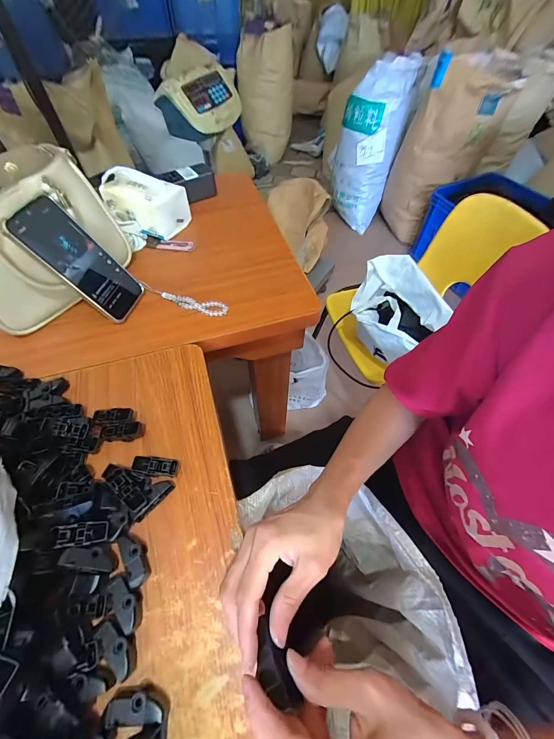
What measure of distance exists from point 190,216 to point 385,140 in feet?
3.695

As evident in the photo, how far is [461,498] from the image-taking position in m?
0.277

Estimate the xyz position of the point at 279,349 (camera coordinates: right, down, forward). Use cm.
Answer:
(0.4, -3.7, 54.7)

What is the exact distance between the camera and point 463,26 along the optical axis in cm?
140.2

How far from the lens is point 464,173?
1236mm

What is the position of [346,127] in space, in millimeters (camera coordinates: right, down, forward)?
(296, -1034, 1257)

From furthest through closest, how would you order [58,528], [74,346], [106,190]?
[106,190] > [74,346] > [58,528]

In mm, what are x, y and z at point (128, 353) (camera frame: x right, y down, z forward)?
(-212, -22, 419)

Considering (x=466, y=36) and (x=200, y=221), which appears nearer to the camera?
(x=200, y=221)

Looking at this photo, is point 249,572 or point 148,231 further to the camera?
point 148,231

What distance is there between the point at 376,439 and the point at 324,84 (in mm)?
2504

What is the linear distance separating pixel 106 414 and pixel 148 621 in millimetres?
213

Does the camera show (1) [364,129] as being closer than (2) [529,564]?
No

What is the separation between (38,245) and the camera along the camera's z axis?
0.366m

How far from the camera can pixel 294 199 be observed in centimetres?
123.0

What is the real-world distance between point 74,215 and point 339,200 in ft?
4.548

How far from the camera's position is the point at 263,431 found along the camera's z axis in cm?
91.7

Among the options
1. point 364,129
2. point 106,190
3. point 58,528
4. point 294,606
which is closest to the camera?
point 294,606

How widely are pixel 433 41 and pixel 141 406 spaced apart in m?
2.197

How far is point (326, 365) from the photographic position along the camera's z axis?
793 millimetres

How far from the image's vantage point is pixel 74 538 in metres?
0.269

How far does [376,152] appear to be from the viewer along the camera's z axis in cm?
128.9

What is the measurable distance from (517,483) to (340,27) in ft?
8.709
